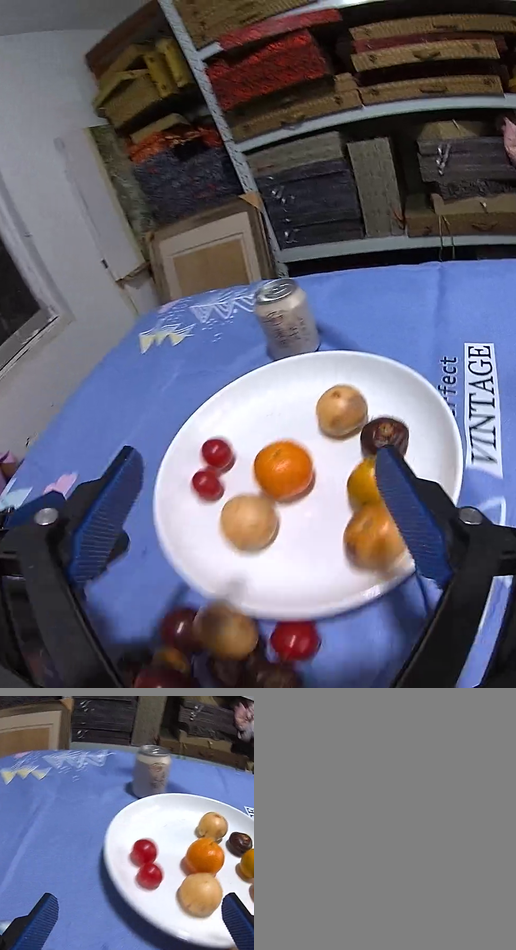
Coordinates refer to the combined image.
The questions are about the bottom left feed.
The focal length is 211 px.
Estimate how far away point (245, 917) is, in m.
0.083
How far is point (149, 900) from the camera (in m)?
0.208
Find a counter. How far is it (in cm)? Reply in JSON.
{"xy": [40, 835], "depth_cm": 27.7}
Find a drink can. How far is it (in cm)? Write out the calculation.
Location: (152, 771)
Endpoints: (133, 768), (168, 775)
Size in pixels = sqrt((168 - 133)^2 + (775 - 768)^2) = 36 px
Actual size ≈ 6.2 cm
Distance = focal length * actual size / size in pixels = 211 * 6.2 / 36 = 36.3 cm
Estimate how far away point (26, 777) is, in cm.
39.3
